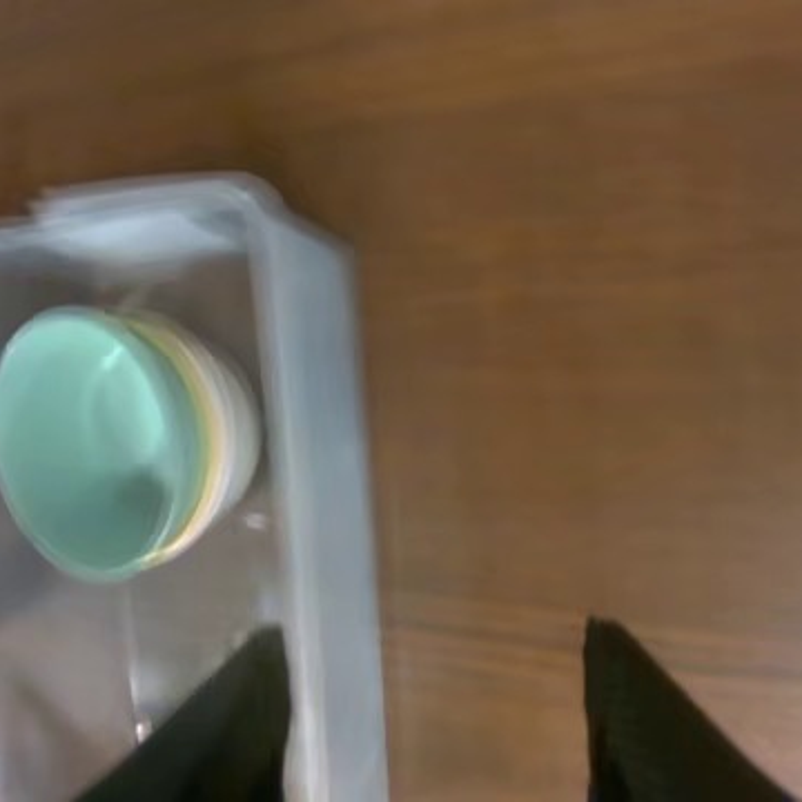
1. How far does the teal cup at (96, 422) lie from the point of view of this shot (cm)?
~38.5 cm
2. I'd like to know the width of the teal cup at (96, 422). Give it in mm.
~120 mm
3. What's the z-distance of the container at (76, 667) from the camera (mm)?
~401 mm
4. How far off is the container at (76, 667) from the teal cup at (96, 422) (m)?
~0.139 m
